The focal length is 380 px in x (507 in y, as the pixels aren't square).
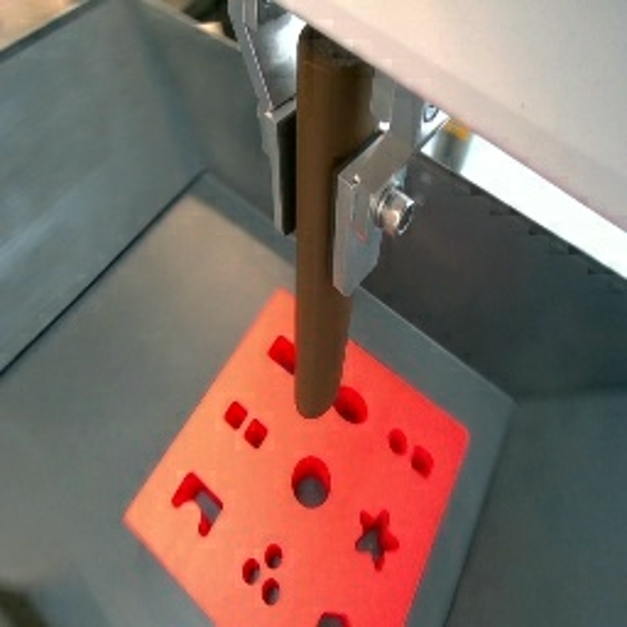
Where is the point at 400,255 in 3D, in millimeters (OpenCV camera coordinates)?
(111, -51, 451)

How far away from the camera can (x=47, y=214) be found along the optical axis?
45.1cm

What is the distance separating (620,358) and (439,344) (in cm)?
17.3

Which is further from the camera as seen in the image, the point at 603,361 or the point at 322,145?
the point at 603,361

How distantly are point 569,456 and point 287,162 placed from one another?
364 millimetres

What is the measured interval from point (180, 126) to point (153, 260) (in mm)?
150

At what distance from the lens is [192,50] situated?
18.32 inches

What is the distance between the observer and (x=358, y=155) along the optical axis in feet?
0.423

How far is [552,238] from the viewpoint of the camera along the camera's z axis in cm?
35.0

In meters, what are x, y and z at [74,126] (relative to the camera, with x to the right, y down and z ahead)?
(-0.278, -0.169, 0.454)

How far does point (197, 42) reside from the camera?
0.456 m

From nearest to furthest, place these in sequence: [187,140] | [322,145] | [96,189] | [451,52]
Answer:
[451,52] < [322,145] < [96,189] < [187,140]

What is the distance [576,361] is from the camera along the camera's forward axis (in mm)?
380

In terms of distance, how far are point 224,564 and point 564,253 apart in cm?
36.6

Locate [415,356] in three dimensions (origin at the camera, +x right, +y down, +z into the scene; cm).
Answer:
(13.1, 3.9, 45.9)

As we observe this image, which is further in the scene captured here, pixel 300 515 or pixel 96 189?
pixel 96 189

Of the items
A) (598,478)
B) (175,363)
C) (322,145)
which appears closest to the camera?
(322,145)

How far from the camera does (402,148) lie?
0.371 ft

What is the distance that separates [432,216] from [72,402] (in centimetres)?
42.5

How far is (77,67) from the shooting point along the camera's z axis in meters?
0.444

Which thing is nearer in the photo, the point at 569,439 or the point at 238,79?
the point at 569,439

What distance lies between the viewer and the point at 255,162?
1.666 feet

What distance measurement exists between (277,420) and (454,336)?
226mm
